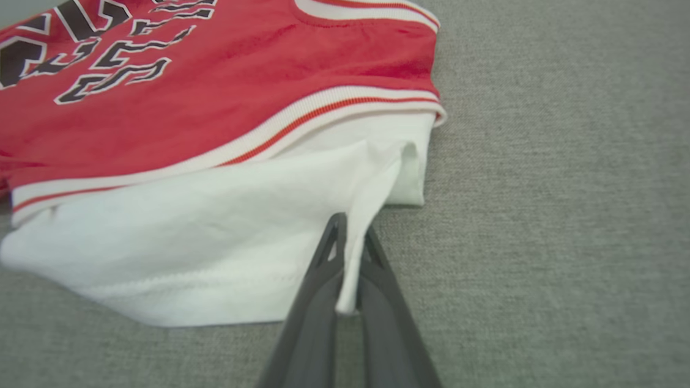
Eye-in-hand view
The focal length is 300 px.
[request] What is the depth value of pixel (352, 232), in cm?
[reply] 9.1 centimeters
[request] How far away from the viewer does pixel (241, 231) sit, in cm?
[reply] 10.2 centimeters
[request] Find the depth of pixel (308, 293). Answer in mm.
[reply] 71 millimeters
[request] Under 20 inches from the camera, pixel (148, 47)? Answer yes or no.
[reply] yes
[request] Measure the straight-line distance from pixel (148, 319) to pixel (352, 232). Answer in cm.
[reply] 7.5 centimeters
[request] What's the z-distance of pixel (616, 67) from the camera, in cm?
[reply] 14.0 centimeters
